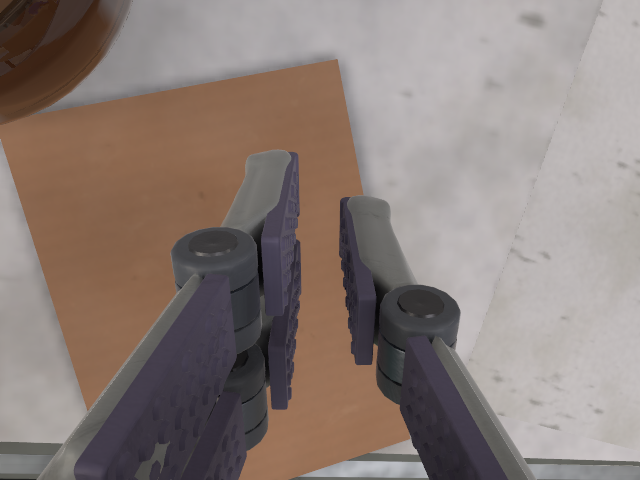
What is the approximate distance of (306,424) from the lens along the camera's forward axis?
0.27 meters

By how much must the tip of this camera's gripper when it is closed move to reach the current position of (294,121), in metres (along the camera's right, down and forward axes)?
(-0.012, -0.060, 0.111)

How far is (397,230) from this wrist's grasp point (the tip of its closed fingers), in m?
0.14

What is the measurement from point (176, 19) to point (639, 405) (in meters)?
0.34

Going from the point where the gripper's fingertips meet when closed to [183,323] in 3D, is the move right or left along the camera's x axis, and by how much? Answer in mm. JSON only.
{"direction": "left", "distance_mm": 19}

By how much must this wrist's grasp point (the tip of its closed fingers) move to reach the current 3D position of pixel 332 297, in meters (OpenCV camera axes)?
(0.006, 0.025, 0.128)

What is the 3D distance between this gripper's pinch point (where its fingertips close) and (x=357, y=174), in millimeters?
128

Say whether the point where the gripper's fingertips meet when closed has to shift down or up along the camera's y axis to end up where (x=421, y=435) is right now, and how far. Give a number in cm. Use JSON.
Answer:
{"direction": "down", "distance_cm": 2.9}

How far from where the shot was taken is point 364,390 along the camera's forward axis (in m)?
0.27

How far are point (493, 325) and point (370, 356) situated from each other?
0.20 m

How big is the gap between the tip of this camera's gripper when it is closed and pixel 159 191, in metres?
0.13

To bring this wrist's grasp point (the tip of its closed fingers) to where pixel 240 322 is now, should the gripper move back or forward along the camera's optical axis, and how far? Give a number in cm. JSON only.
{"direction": "back", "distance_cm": 4.0}

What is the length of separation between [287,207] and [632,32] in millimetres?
264

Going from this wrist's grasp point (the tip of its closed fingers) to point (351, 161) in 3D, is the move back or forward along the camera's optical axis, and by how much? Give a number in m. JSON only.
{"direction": "forward", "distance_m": 0.120}

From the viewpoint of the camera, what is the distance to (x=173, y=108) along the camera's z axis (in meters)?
0.23

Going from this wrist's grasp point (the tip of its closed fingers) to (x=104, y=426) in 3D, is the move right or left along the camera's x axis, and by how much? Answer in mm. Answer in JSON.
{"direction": "left", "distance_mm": 24}

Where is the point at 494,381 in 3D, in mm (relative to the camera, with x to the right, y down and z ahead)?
(98, 79, 293)

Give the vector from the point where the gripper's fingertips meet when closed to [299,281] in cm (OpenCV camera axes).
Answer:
(-0.6, 0.7, 1.4)

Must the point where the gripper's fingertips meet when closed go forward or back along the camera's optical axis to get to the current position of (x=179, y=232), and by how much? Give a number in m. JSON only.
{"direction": "forward", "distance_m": 0.107}

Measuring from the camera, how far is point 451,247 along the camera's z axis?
0.903ft
